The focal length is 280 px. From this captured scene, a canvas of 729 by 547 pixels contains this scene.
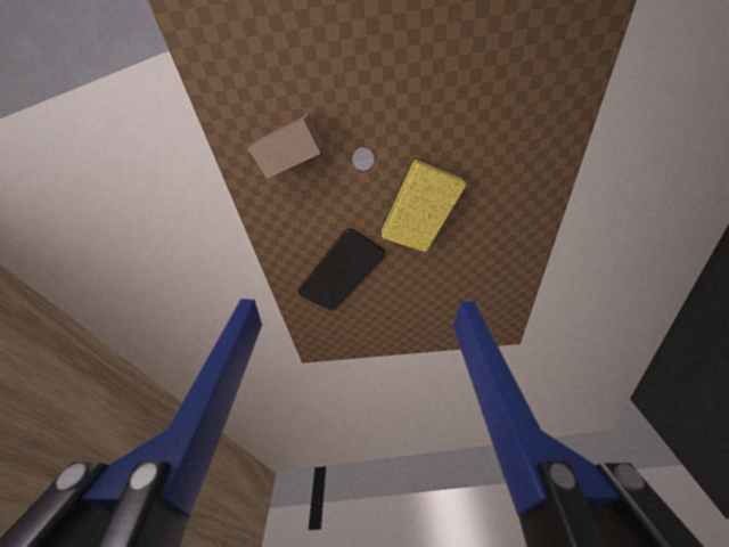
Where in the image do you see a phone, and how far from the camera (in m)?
(342, 269), 0.414 m

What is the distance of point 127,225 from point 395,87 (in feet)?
1.256

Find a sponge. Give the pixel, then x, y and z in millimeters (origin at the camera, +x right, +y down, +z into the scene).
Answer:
(422,205), at (69, -81, 336)

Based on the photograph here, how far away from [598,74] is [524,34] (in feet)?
0.299

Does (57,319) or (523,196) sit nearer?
(523,196)

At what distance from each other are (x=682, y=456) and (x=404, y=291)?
33.62 inches

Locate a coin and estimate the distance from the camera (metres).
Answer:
[362, 158], 0.325 metres

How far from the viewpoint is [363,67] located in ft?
0.904

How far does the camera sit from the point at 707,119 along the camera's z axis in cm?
30.8

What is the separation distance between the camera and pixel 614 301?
18.67 inches

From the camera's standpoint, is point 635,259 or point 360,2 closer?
point 360,2

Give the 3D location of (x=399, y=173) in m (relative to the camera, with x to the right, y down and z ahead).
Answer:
(0.042, -0.121, 0.338)

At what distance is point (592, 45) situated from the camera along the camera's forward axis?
268mm

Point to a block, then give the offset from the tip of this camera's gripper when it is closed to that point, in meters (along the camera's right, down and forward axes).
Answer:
[287,146], offset (-0.075, -0.144, 0.169)

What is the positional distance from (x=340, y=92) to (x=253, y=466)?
38.67 inches

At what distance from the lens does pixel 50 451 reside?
416mm

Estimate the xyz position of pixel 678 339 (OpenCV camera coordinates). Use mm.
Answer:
(695, 145, 620)

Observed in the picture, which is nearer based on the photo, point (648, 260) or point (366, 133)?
point (366, 133)

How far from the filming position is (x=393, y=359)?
563 mm

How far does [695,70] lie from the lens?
281 mm

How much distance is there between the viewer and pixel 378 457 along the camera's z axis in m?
0.861
